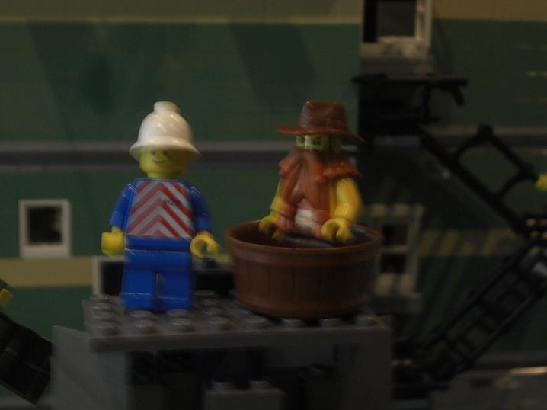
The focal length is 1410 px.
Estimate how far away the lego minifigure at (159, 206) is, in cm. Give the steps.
Opposite edges: (145, 117), (188, 309)
Actual size ~ 4.3 cm
Size in pixels = sqrt((188 - 145)**2 + (309 - 117)**2) = 197 px
Depth = focal length * actual size / size in pixels = 1410 * 4.3 / 197 = 30.8 cm
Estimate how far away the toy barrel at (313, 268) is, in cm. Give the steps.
Opposite edges: (228, 248), (378, 256)
Actual size ~ 3.4 cm
Size in pixels = sqrt((378 - 228)**2 + (256 - 248)**2) = 150 px
Depth = focal length * actual size / size in pixels = 1410 * 3.4 / 150 = 32.0 cm
